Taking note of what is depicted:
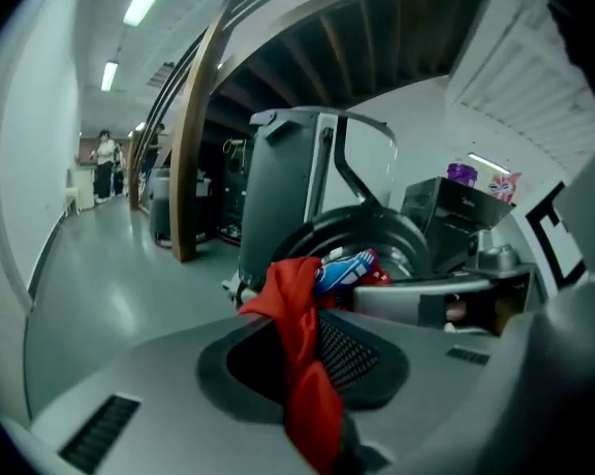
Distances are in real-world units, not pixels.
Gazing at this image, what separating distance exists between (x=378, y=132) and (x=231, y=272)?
4.025ft

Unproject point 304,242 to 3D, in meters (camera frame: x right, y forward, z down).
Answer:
(0.015, 0.355, 0.011)

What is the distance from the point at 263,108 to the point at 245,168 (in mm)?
620

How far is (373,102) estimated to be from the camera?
132.0cm

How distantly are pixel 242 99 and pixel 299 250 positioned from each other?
1.379 metres

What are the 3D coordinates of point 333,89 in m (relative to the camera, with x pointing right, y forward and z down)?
(0.371, 1.196, -1.516)

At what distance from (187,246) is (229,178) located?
2.512ft

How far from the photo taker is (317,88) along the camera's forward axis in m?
1.067

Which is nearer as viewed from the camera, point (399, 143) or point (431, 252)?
point (431, 252)

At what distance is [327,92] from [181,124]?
142.7cm

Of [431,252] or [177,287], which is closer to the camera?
[431,252]

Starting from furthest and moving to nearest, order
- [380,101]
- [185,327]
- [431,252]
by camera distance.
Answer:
[380,101]
[185,327]
[431,252]

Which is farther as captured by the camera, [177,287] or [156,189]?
[156,189]

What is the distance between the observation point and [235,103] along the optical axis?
99.0 cm

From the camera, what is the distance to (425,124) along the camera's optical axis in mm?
1188

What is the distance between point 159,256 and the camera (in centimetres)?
105.4

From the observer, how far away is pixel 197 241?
136.9 cm

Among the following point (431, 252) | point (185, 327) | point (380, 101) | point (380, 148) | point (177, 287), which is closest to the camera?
point (431, 252)

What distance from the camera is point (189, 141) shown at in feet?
2.658

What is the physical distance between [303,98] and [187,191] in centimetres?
143.8

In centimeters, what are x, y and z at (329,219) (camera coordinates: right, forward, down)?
(7.0, 33.9, -4.0)

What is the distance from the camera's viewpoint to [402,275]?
0.309 meters

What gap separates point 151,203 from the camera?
1.063 m
